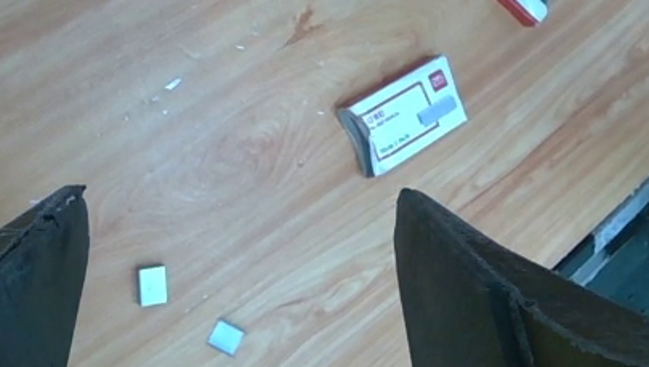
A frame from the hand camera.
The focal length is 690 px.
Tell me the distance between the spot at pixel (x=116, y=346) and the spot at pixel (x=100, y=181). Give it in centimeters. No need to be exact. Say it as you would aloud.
Seven centimetres.

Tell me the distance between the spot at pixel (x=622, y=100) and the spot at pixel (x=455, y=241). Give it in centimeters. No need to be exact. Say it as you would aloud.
Thirty-nine centimetres.

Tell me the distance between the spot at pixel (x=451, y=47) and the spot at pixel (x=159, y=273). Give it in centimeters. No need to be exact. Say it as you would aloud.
Twenty centimetres.

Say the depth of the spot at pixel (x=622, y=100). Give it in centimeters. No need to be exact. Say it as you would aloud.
Forty-six centimetres.

